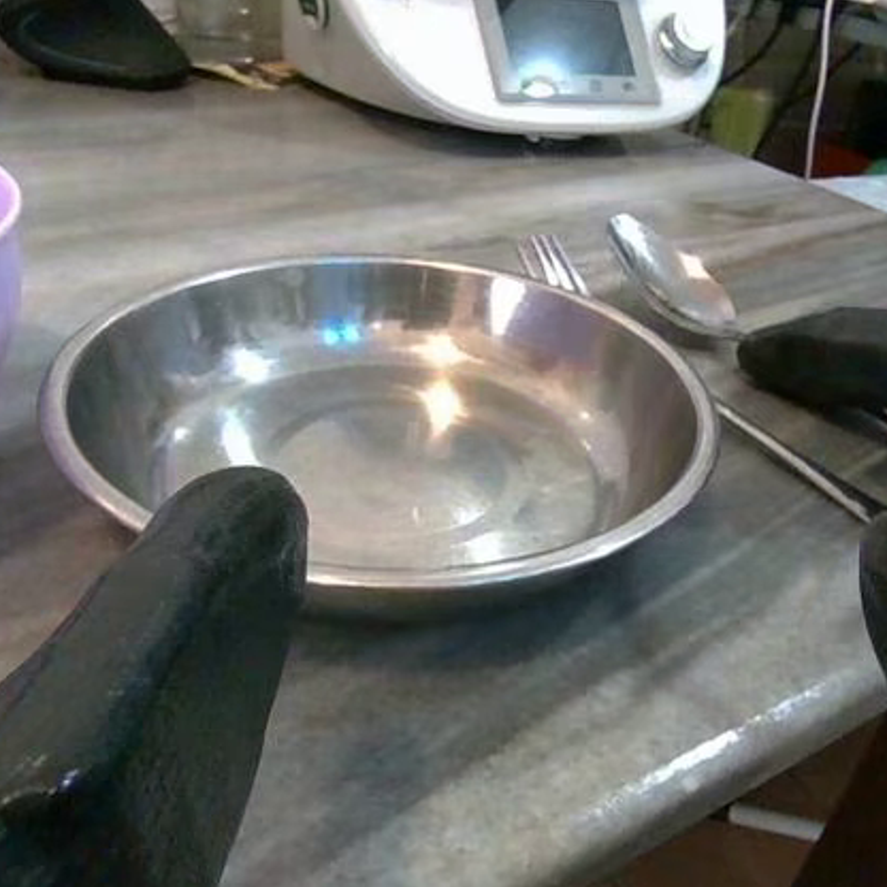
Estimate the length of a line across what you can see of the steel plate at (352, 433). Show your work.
Actual size ≈ 15.6 cm
Opposite edges: (43, 433), (719, 433)
Size in the image = 719 - 43 = 676 px
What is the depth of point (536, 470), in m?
0.24
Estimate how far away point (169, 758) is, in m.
0.06
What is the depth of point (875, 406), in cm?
27.9
